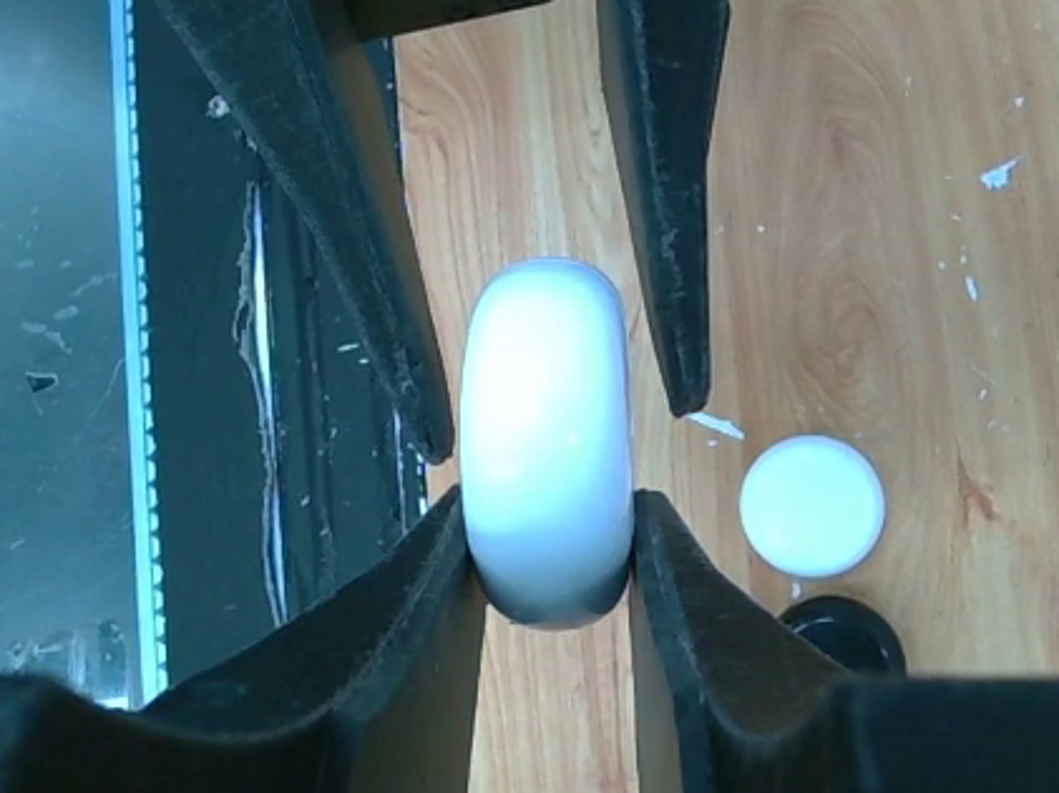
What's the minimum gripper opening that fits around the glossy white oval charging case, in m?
0.020
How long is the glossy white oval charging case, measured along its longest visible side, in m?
0.045
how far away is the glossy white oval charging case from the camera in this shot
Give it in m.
0.112
